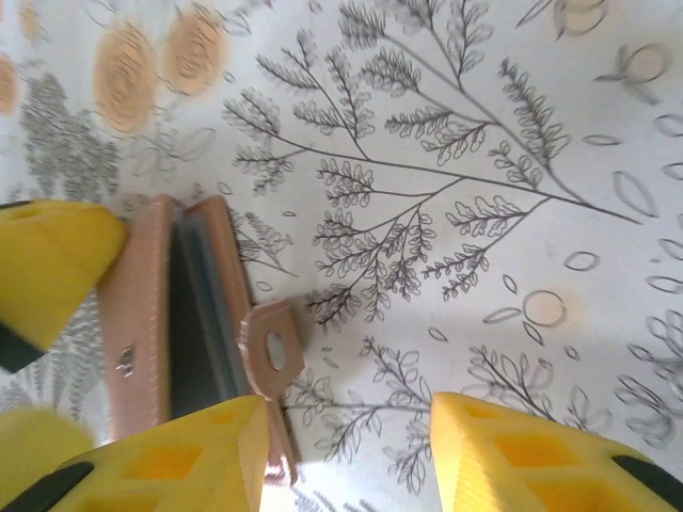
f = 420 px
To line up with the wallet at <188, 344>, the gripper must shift left.
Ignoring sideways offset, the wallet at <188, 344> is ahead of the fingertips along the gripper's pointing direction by 0.056 m.
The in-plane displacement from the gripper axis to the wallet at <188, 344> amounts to 0.058 m to the left and 0.022 m down.
